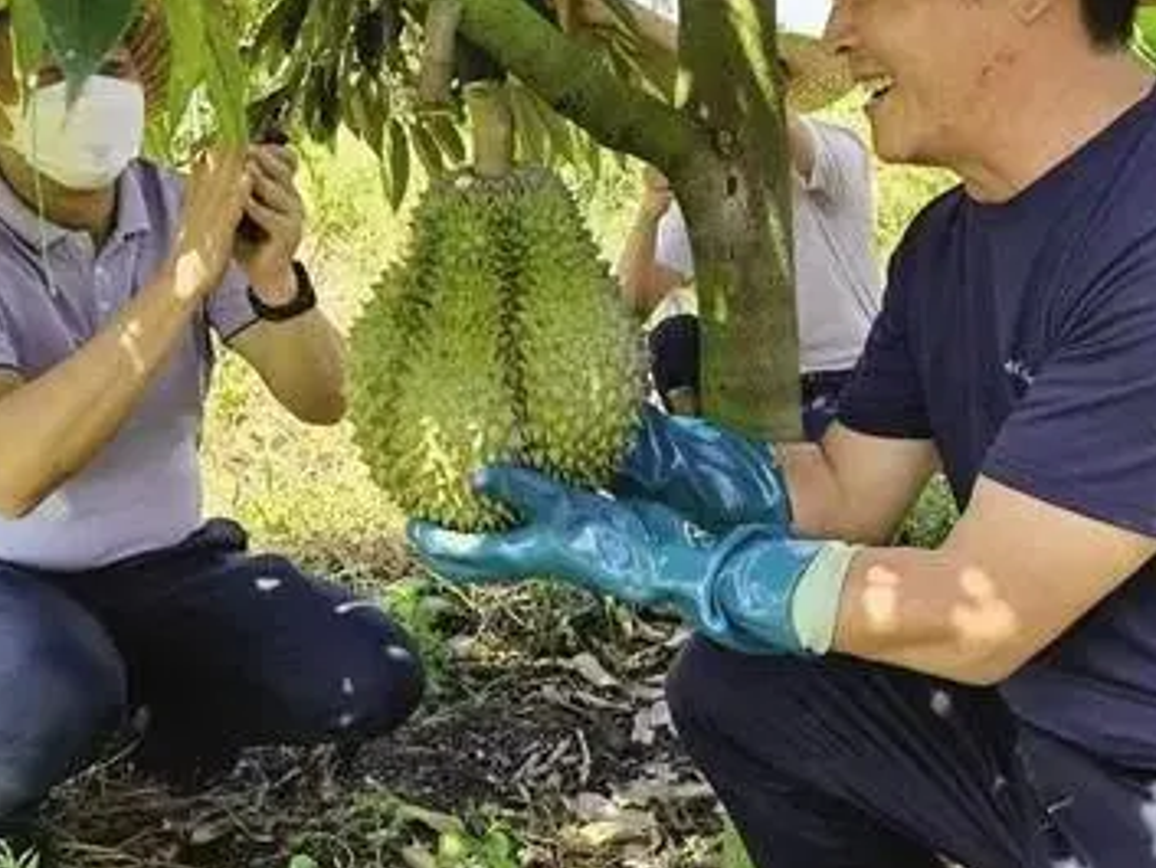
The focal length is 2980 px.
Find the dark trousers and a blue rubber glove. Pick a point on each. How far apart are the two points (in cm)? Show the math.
Dark trousers: pixel (135, 653), depth ≈ 319.9 cm
Blue rubber glove: pixel (650, 561), depth ≈ 239.1 cm
Gap in the image plane ≈ 54.0 cm
Depth gap = 319.9 − 239.1 = 80.8 cm
Straight-line distance = √(gap in the image plane² + depth gap²) = √(54.0² + 80.8²) = 97.2 cm
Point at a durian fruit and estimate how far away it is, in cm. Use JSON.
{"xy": [492, 348], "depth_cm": 238.5}
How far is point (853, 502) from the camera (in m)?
2.651
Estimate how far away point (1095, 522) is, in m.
2.226
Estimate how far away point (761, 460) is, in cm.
258.8
